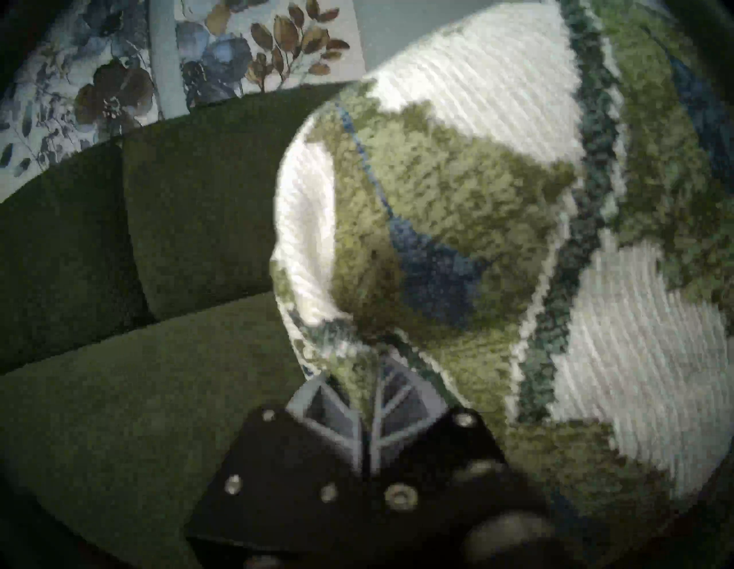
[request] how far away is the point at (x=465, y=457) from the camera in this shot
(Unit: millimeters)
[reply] 66
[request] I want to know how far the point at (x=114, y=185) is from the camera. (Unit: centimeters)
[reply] 50.6
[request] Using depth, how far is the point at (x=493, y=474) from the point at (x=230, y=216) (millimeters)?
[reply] 586
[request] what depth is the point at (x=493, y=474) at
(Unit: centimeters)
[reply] 6.0
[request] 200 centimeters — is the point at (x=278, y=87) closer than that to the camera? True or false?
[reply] true
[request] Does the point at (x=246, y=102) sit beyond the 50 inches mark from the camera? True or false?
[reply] false
